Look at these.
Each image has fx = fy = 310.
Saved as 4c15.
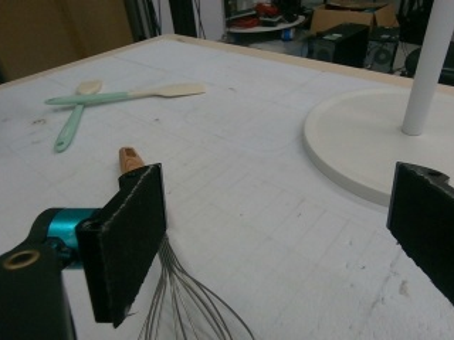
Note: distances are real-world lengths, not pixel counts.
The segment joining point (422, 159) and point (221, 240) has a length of 7.2 inches.
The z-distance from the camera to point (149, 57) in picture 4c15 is 22.9 inches.
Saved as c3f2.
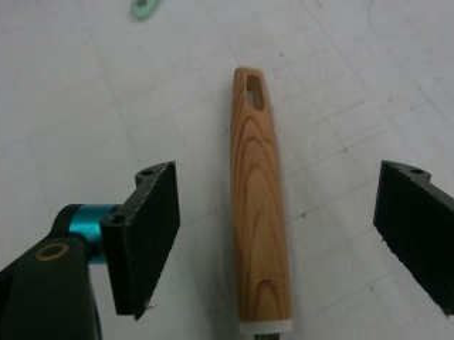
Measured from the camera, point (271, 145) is 5.4 inches away.
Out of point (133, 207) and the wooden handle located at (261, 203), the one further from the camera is the wooden handle located at (261, 203).
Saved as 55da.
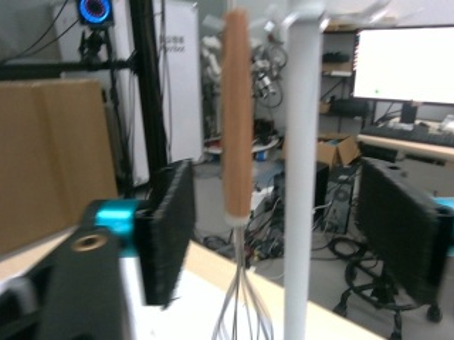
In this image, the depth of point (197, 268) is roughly 24.0 inches.
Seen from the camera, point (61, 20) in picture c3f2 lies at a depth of 7.7 inches.
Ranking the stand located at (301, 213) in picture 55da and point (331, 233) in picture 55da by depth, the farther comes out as point (331, 233) in picture 55da.
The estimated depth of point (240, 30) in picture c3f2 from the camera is 7.1 inches.
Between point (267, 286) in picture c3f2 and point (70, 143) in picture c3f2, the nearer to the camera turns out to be point (267, 286) in picture c3f2.
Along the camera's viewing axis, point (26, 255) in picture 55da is 27.3 inches out.
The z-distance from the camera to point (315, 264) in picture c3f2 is 5.2 inches.
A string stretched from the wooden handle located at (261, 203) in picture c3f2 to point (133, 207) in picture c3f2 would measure 2.4 inches.
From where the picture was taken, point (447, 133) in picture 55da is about 55.2 inches away.
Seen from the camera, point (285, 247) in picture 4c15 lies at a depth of 8.3 inches.
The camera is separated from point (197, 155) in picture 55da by 109.7 inches.
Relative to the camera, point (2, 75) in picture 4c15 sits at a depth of 65.0 inches.
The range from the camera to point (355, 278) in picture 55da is 56.6 inches.
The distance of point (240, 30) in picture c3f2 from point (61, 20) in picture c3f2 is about 4.4 inches.
